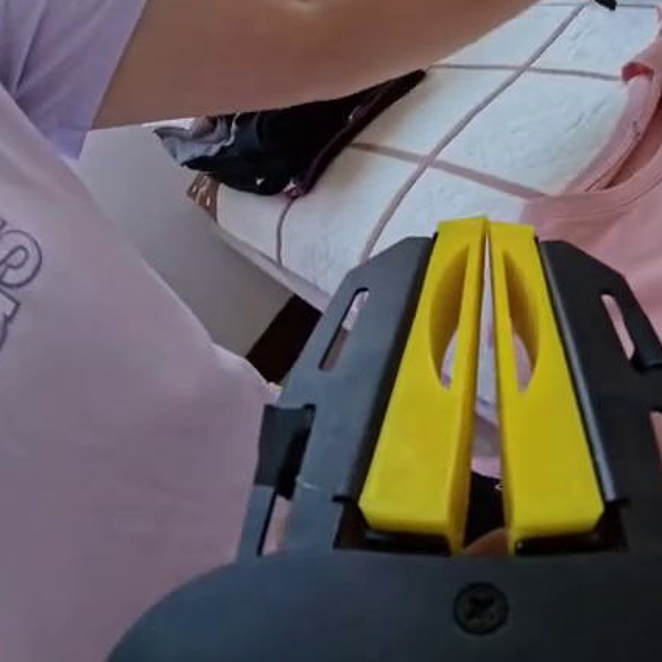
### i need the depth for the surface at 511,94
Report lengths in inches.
The depth is 17.9 inches.

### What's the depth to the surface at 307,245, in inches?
About 22.9 inches.

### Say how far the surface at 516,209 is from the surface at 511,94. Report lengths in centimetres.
Roughly 21.3 centimetres in a straight line.

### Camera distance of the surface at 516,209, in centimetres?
Looks like 35.8 centimetres.

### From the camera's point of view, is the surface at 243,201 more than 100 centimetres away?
no

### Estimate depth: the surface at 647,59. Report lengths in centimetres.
It's 30.9 centimetres away.

